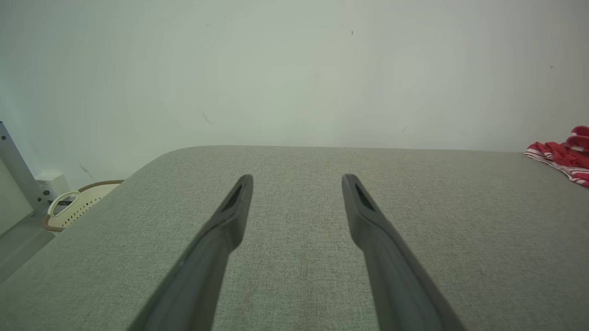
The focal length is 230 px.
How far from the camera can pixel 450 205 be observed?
28.5 cm

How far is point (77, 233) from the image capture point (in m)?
0.266

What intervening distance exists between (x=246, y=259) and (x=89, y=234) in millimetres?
204

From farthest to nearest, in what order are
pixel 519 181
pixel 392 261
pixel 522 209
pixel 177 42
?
1. pixel 177 42
2. pixel 519 181
3. pixel 522 209
4. pixel 392 261

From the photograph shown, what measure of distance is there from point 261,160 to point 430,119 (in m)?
0.493

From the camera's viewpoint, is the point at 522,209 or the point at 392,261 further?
the point at 522,209

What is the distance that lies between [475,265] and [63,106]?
962 millimetres

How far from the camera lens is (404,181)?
13.20 inches

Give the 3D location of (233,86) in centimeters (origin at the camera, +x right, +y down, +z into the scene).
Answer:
(-15.3, -19.1, 58.5)

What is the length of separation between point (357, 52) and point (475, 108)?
363 mm

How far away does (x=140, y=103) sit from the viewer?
1.986 feet

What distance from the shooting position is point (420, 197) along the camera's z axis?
30.0 cm

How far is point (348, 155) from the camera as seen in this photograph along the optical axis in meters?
0.429

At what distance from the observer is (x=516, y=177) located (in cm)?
35.8

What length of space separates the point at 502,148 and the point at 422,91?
0.321 m

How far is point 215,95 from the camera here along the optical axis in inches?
23.41

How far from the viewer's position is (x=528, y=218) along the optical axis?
264 millimetres

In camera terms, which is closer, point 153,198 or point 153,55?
point 153,198

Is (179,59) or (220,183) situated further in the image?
(179,59)

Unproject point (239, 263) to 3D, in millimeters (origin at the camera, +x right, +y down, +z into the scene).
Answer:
(-52, 101, 217)

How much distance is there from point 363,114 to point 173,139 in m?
0.540

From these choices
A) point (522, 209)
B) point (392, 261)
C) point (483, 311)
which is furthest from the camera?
point (522, 209)

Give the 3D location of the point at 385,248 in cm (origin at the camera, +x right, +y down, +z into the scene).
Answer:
(2.8, 2.7, 6.8)
